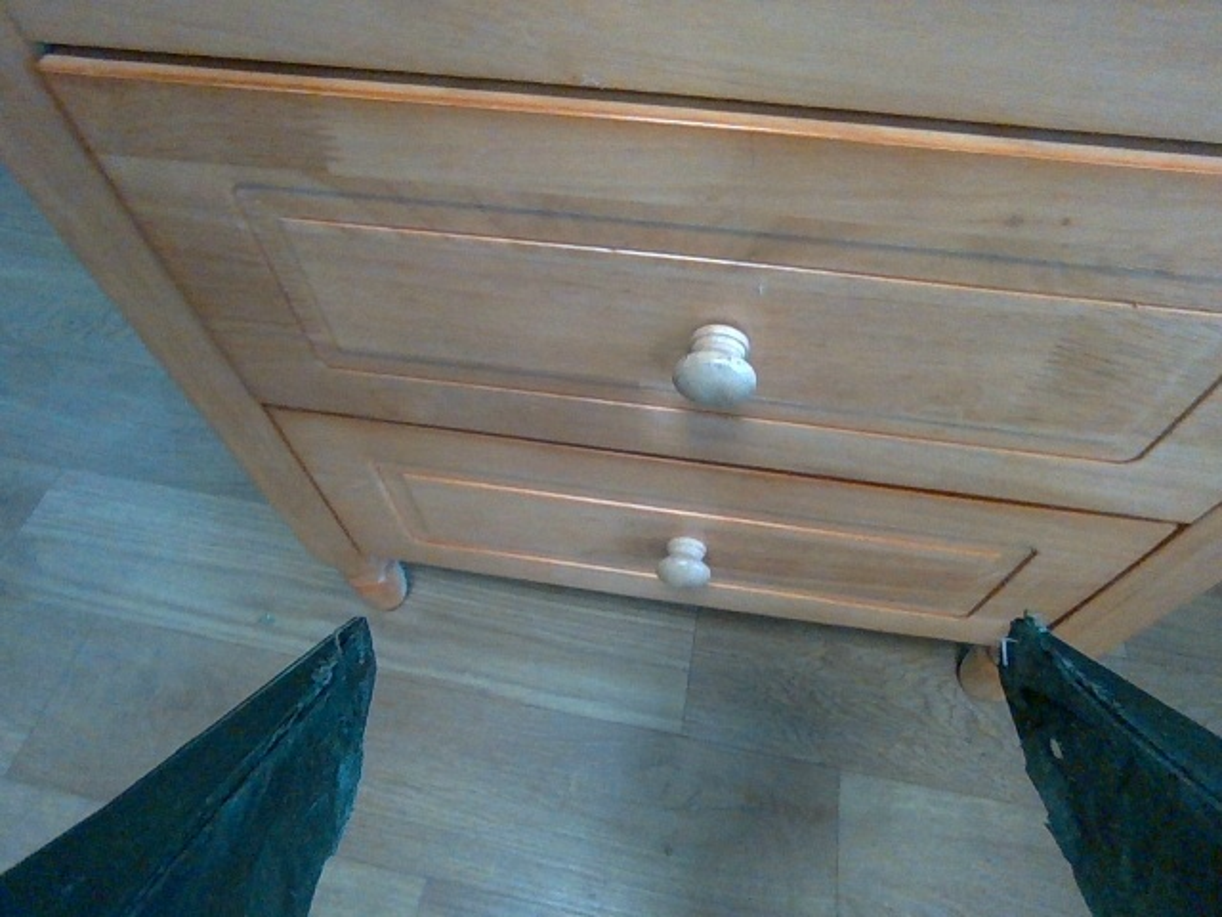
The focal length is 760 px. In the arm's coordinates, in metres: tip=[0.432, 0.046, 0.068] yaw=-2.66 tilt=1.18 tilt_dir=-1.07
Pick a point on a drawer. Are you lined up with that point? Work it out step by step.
Drawer: pixel (533, 285)
Going straight down, the gripper lands: below the image
Offset right in the image ≈ -0.034 m
Offset up in the image ≈ 0.140 m
Image right, in the arm's axes = (cos(yaw), sin(yaw)) = (cos(-2.66), sin(-2.66)) = (-0.886, -0.463)
Image up, in the arm's axes = (-sin(yaw), cos(yaw)) = (0.463, -0.886)
Move = offset right * image right + offset up * image up = -0.034 * (-0.886, -0.463) + 0.140 * (0.463, -0.886) = (0.095, -0.108) m
Goal = tip + move = (0.432, 0.046) + (0.095, -0.108) = (0.527, -0.062) m
Distance to move = sqrt(0.095^2 + (-0.108)^2) = 0.144 m
Lined up (within 0.02 m)? 0.144 >= 0.02, so no
